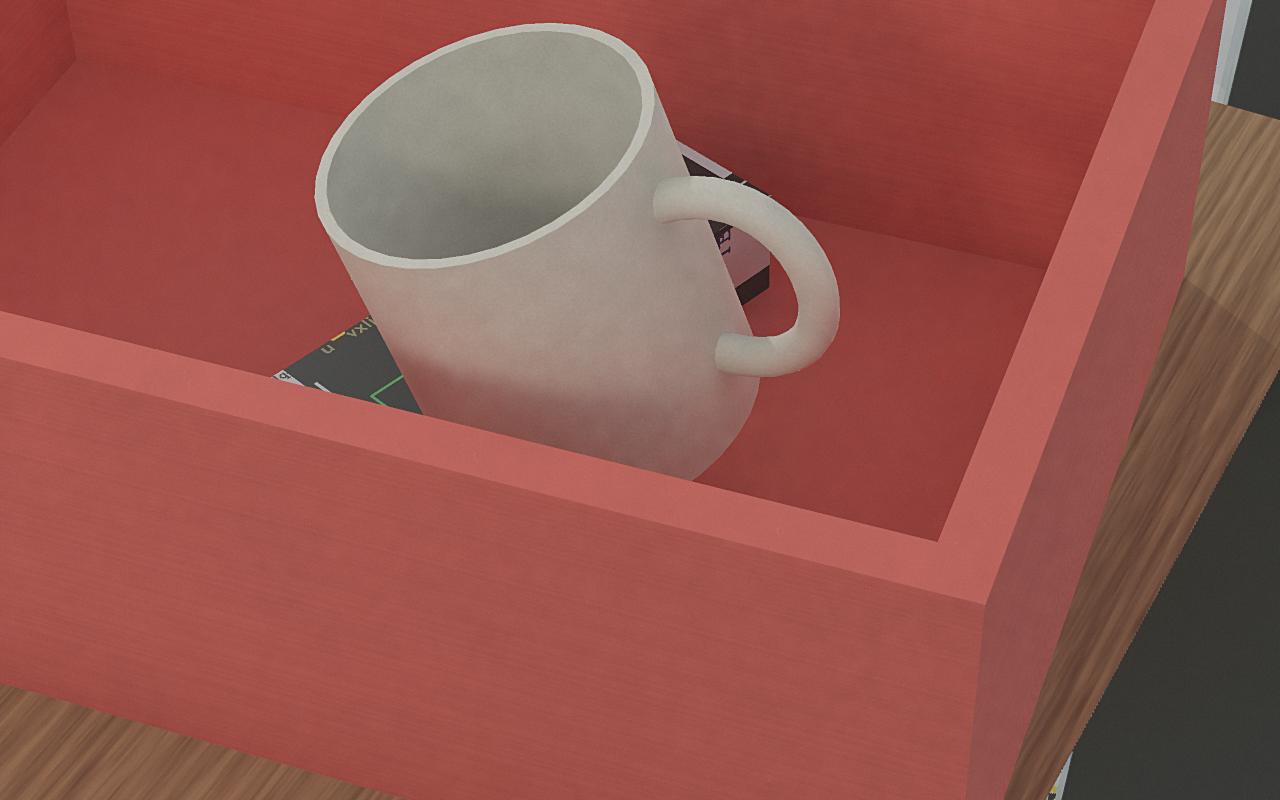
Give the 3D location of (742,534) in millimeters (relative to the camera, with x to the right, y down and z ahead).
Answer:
(22, 28, 575)

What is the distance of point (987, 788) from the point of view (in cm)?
63.7

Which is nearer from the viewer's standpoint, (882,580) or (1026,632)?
(882,580)

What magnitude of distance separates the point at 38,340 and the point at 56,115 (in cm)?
27.4

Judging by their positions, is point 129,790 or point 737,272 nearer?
point 129,790

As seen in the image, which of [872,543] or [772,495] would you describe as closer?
[872,543]

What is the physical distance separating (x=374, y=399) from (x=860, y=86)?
177 mm

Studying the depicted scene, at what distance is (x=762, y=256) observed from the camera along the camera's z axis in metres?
0.801

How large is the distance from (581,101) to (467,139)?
0.104ft

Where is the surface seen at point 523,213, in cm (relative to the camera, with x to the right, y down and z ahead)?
(-3.0, -4.9, 71.5)

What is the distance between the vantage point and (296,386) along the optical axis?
61.1cm

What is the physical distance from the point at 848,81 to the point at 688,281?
0.164 meters

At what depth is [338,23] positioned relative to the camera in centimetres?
85.3

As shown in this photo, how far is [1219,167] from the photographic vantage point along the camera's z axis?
857mm

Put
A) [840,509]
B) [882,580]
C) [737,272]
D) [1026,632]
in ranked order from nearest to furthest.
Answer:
[882,580]
[1026,632]
[840,509]
[737,272]

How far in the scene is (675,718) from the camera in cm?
61.9

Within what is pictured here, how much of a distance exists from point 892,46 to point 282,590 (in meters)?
0.257

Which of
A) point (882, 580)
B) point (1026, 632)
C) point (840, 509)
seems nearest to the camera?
point (882, 580)

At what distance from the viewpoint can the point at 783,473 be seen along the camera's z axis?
2.479 ft

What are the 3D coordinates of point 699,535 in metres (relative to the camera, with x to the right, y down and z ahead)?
(0.013, 0.028, 0.576)

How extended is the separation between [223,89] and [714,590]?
0.367m

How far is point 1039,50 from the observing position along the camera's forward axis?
0.767 metres

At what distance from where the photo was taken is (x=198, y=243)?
2.733ft
